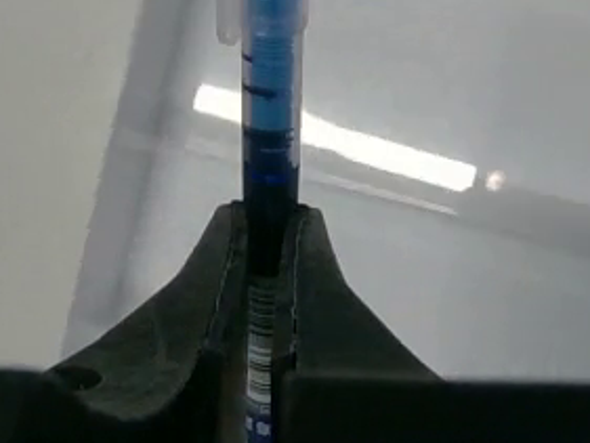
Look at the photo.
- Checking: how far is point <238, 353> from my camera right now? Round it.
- 9 centimeters
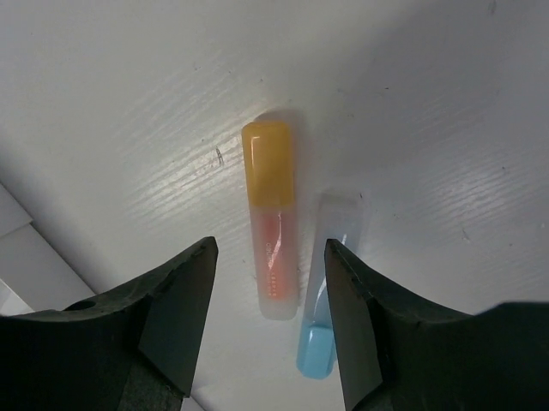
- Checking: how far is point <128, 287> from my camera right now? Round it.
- 9 centimeters
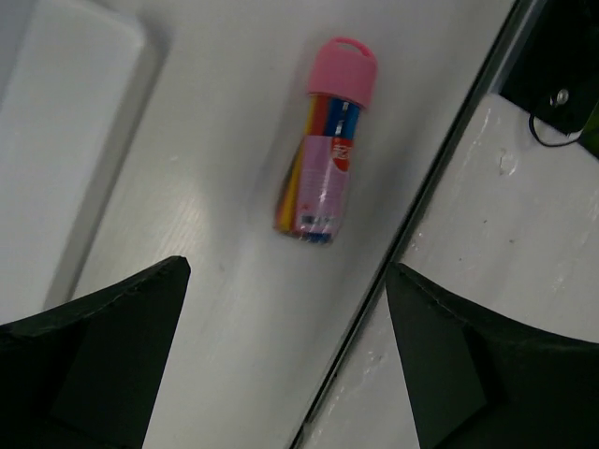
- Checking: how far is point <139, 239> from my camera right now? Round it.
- 26 centimeters
